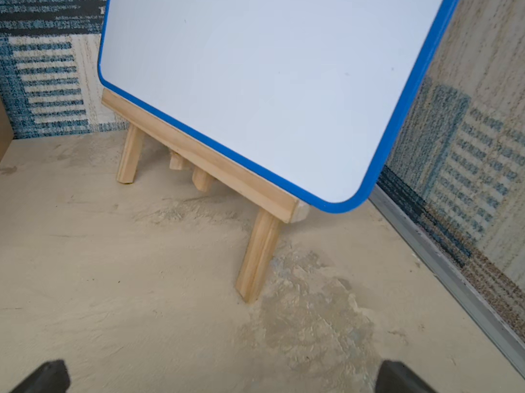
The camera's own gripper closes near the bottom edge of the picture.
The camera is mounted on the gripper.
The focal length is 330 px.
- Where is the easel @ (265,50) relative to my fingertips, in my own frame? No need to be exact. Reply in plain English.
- Move the gripper 1 inch right, 3 inches up and 6 inches forward.
